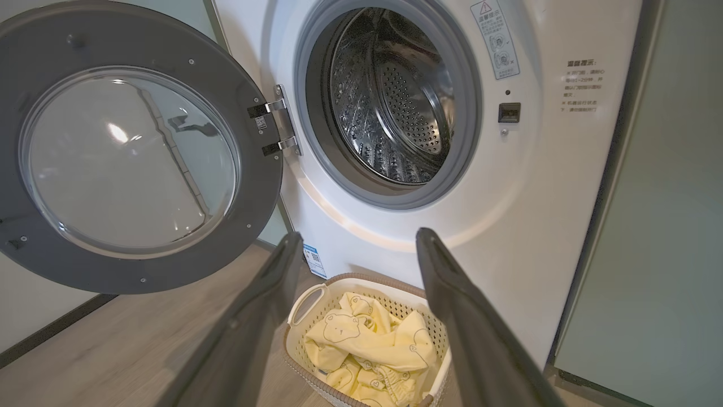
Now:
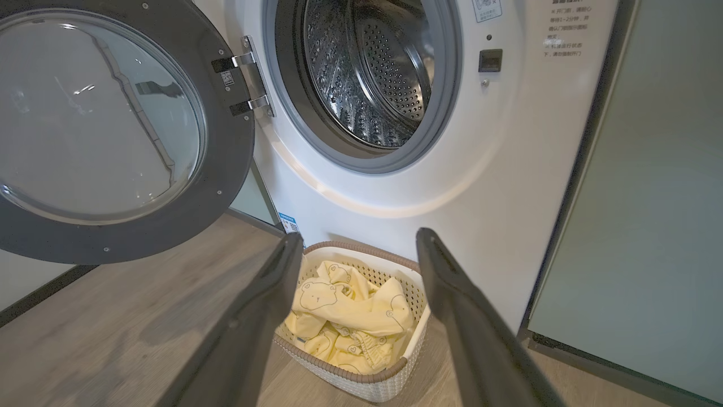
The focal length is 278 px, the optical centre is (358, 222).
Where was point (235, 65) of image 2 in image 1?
[268, 111]
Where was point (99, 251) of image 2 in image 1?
[137, 282]
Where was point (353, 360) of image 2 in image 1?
[375, 395]
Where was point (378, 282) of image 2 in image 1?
[400, 315]
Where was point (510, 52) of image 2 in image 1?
[528, 106]
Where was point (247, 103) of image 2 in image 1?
[277, 144]
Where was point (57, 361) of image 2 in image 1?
[84, 386]
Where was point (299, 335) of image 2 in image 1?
[321, 367]
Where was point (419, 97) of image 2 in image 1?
[436, 132]
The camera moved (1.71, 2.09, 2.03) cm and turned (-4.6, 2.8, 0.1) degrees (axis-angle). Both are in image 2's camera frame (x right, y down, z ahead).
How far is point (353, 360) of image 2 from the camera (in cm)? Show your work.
Match in image 1: (375, 395)
Lens distortion: small
With the camera's turn undone = (375, 395) rotated by (4.6, -2.8, -0.1) degrees = (361, 365)
Shift in x = 361 - 353 = 8 px, too small to triangulate
Estimated depth ≈ 52.5 cm
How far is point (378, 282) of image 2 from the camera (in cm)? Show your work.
Match in image 1: (400, 315)
Lens distortion: small
With the camera's turn undone = (400, 315) rotated by (4.6, -2.8, -0.1) degrees = (386, 290)
Shift in x = 386 - 378 = 8 px, too small to triangulate
Estimated depth ≈ 61.7 cm
